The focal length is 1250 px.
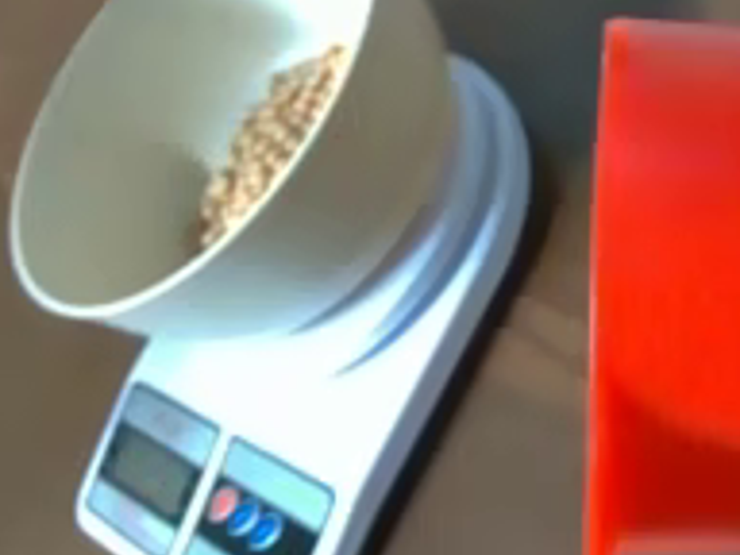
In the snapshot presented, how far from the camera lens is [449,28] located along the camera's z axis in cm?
52.8

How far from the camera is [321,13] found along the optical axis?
0.485 m

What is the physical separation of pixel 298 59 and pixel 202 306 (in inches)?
5.76

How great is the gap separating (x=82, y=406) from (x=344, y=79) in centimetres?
27.1

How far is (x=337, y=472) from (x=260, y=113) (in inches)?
6.07

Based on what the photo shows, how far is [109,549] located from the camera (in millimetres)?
494

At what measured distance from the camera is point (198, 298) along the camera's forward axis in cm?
38.5

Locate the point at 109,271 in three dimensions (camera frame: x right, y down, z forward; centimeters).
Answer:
(-8.8, -0.1, 46.4)

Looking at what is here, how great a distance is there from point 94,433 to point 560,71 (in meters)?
0.255

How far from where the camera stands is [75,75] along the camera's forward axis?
1.619 feet

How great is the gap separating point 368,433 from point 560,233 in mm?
94

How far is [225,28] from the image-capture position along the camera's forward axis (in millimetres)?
501

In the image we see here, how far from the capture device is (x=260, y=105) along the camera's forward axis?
19.89 inches

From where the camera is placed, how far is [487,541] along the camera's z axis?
0.387m

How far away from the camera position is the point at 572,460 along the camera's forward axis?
37.8 cm

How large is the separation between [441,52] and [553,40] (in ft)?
0.257

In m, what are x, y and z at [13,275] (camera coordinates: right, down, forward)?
(-0.177, 0.001, 0.682)

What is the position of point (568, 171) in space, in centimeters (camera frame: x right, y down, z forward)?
(7.1, -3.7, 43.8)
